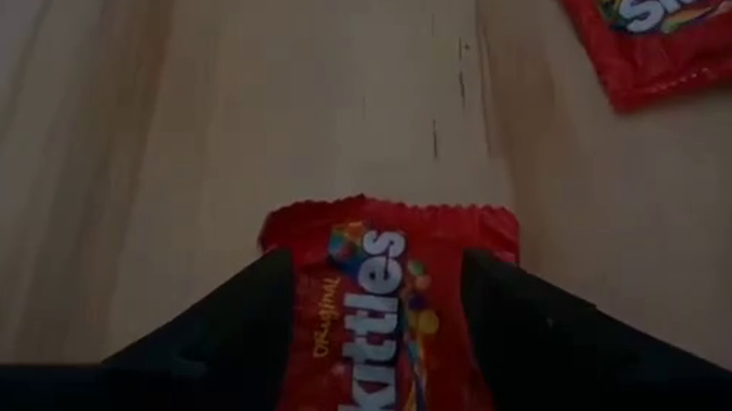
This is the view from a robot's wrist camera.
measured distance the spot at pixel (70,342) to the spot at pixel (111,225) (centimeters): 3
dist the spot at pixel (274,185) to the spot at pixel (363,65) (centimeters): 5
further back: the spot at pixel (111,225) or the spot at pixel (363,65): spot at pixel (363,65)
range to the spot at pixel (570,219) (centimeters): 14
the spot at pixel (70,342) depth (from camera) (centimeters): 13
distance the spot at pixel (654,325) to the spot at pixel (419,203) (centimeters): 7
